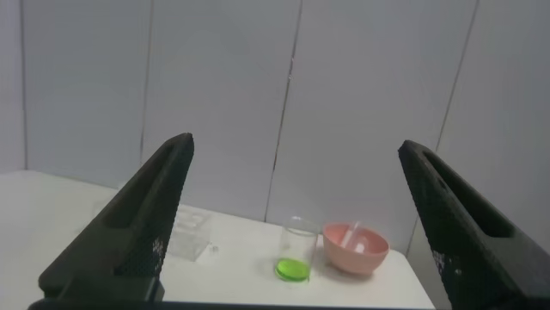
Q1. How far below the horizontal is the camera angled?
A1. About 11 deg

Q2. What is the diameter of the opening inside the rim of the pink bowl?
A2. About 14 cm

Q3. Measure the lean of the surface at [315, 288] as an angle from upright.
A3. About 90 deg

